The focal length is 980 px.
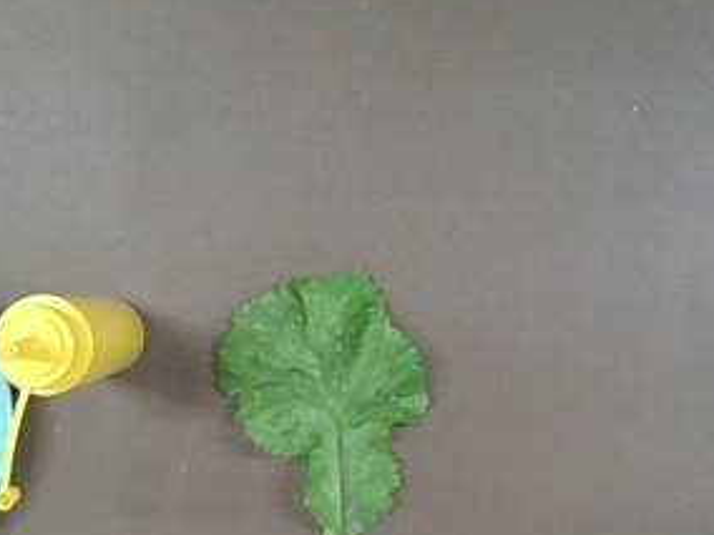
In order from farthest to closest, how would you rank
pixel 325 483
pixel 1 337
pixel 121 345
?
pixel 325 483, pixel 121 345, pixel 1 337

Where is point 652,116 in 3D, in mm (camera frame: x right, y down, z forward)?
(173, -87, 591)

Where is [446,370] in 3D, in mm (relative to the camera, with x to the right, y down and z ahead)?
(53, 63, 589)

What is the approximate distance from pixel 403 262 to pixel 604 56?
168 millimetres

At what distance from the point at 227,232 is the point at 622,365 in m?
0.250

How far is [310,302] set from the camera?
58.1 cm

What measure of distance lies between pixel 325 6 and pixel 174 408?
25.6 cm

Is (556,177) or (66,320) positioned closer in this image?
(66,320)

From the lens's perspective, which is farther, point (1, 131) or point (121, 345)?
point (1, 131)

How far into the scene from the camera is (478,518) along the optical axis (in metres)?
0.587

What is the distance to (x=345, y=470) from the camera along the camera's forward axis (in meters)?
0.576

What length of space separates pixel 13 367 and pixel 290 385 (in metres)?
0.186

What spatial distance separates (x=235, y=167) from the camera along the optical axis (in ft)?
1.936

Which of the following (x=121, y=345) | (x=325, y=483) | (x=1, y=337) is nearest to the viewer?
(x=1, y=337)

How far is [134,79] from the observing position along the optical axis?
0.591 m

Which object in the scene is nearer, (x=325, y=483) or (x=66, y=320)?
(x=66, y=320)

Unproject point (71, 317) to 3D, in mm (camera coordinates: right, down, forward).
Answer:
(-132, 24, 445)

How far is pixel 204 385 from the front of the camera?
58.8 cm

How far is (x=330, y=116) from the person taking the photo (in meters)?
0.590

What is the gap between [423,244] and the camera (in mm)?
590

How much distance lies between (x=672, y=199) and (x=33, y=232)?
383 mm

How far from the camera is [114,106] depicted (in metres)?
0.590

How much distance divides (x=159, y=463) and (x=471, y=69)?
30.2 cm
